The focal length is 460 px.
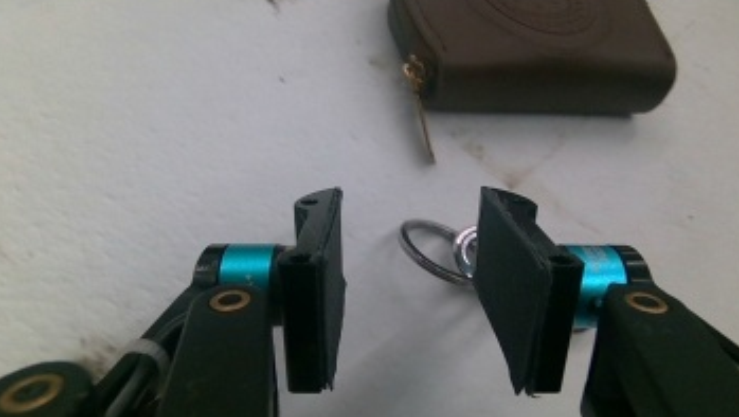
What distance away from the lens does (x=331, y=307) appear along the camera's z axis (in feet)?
0.277

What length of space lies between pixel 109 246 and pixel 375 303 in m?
0.073

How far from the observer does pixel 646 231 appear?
0.529 ft

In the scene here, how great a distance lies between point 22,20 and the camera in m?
0.154

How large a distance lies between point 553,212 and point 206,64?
0.428ft

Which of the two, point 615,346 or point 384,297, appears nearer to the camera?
point 615,346

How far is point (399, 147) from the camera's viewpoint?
15.8 cm

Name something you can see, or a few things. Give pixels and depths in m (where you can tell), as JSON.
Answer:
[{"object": "silver key ring", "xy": [426, 255]}, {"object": "pouch", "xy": [538, 39], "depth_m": 0.161}]

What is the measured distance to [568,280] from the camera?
0.242ft

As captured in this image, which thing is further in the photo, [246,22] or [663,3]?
[663,3]

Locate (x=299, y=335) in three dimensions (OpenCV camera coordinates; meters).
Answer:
(-0.012, 0.022, 0.077)

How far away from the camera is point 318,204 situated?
0.315 ft

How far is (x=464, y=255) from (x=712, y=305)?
0.285ft

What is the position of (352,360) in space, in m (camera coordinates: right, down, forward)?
(-0.004, 0.040, 0.118)

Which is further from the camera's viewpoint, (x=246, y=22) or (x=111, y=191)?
(x=246, y=22)

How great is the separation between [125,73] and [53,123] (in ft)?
0.092

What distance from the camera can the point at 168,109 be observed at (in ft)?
0.483

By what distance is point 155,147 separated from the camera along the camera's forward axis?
139 millimetres
